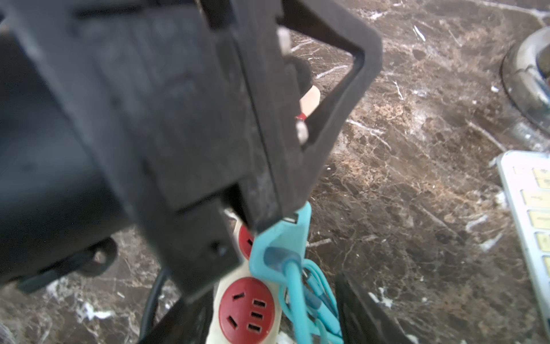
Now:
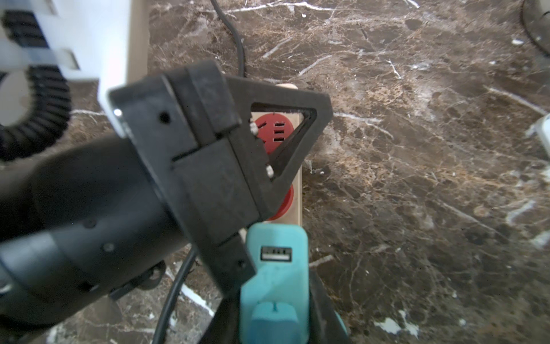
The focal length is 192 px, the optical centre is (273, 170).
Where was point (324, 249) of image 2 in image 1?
[325, 233]
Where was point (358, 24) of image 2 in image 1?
hidden
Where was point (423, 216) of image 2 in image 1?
[406, 216]
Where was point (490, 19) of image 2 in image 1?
[478, 65]
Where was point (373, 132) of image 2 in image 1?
[375, 142]
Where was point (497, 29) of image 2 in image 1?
[482, 75]
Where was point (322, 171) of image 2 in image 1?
[329, 167]
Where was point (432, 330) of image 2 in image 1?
[402, 304]
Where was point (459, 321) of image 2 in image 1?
[422, 298]
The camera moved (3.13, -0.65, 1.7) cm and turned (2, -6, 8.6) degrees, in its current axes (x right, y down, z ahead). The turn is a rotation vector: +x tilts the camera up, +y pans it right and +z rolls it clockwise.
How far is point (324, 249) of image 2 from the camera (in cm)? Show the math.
In image 1: (325, 233)
Lens distortion: small, but non-square pixels can throw off triangulation
Depth ≈ 14.3 cm
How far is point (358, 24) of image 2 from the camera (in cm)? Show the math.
In image 1: hidden, so can't triangulate
Depth ≈ 21.7 cm
